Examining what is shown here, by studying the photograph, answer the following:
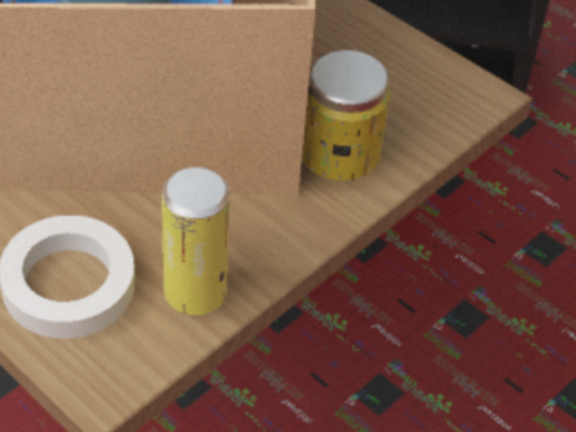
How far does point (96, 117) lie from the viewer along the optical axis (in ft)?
3.631

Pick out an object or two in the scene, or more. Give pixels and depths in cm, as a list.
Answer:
- can (195,240): 101.4 cm

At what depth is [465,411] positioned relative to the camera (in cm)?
211.4

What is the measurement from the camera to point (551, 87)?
2.616 m

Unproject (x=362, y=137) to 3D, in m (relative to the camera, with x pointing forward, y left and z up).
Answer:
(1.159, -0.065, 0.069)

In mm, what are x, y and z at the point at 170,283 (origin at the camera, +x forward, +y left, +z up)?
(1071, 97, -56)

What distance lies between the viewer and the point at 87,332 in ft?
3.511

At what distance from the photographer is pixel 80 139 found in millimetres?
1126

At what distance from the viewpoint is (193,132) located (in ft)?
3.688

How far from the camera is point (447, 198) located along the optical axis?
94.81 inches

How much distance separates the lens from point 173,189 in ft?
3.302
